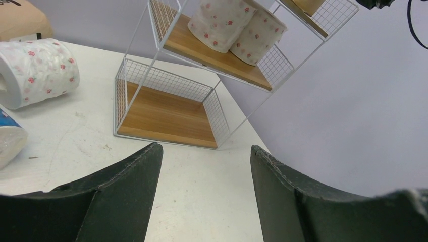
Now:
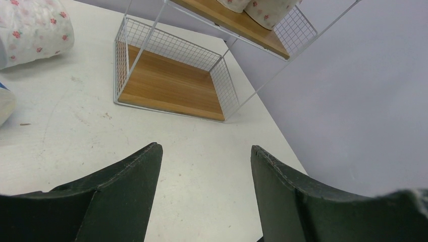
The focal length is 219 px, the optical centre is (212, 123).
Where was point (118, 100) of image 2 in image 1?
[118, 132]
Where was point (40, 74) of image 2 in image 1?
[47, 111]
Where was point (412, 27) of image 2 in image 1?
[380, 59]
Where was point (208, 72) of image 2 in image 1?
[201, 103]
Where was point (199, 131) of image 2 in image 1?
[193, 159]
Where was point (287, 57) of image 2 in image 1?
[270, 89]
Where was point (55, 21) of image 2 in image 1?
[64, 67]
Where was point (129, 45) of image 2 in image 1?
[128, 81]
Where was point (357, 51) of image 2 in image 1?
[336, 80]
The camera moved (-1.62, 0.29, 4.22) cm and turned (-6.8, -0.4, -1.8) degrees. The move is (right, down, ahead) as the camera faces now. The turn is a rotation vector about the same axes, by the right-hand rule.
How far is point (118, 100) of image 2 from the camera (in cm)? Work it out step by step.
Match in image 1: (118, 132)
Lens distortion: small
With the camera's turn undone = (118, 132) rotated by (6.8, 0.4, 1.8) degrees = (120, 103)
Parallax in y = 103 - 100 = 3 px, too small to triangulate
Depth ≈ 45.1 cm
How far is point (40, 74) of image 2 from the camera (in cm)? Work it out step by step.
Match in image 1: (47, 111)
Lens distortion: small
With the camera's turn undone = (47, 111) rotated by (6.8, 0.4, 1.8) degrees = (48, 80)
Parallax in x = 48 - 40 = 8 px, too small to triangulate
Depth ≈ 39.3 cm
